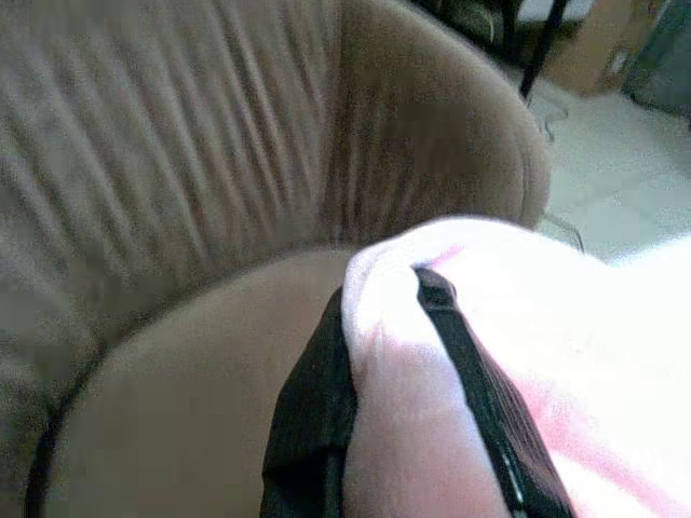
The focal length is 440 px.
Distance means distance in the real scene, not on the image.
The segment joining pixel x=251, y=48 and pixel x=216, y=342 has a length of 35 cm.
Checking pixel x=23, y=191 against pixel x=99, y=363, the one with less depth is pixel x=23, y=191.
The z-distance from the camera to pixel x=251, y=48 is 51 cm.
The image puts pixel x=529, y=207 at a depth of 60 cm.
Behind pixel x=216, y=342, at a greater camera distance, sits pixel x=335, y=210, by 13 cm.
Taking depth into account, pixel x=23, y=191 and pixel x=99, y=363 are 20 cm apart.
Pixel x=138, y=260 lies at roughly 48 cm from the camera.
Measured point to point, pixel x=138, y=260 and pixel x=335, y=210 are 28 cm apart.
